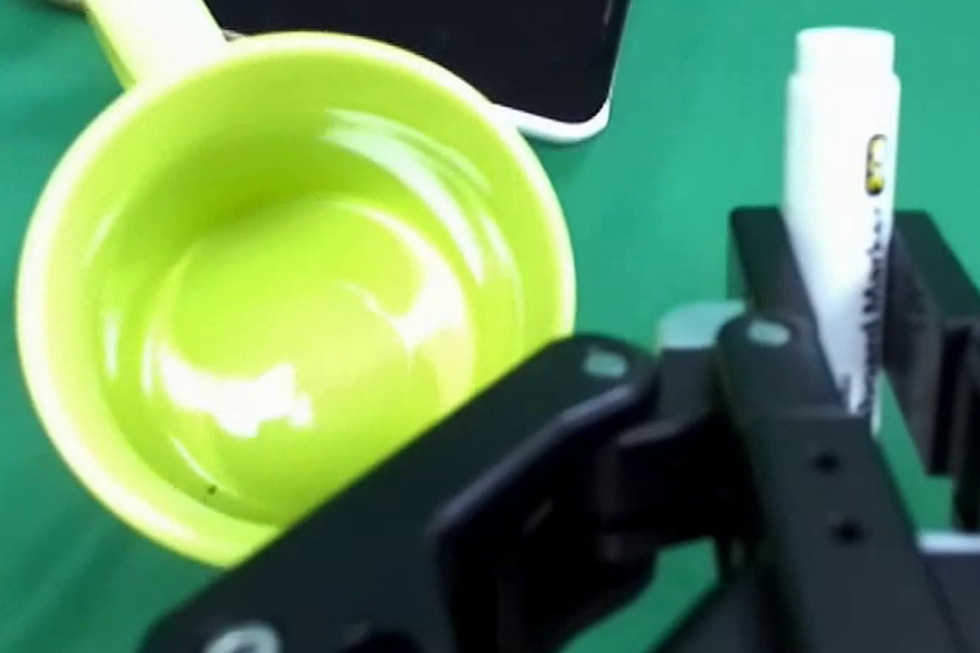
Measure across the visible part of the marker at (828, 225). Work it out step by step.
Actual span ≈ 1.4 cm
Edges: (787, 224), (890, 229)
Apparent span = √((890 − 787)² + (229 − 224)²) = 103 px
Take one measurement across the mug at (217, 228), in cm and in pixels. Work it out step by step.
Actual span ≈ 7.9 cm
Edges: (22, 364), (445, 71)
Apparent span = √((445 − 22)² + (364 − 71)²) = 515 px
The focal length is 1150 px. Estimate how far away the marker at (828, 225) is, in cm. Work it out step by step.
Distance from the camera = focal length × actual span / apparent span = 1150 × 1.4 / 103 = 15.6 cm
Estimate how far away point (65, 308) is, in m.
0.179
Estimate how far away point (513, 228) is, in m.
0.212
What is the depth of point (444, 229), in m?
0.248
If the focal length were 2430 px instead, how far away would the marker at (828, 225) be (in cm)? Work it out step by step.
Distance from the camera = focal length × actual span / apparent span = 2430 × 1.4 / 103 = 33.0 cm
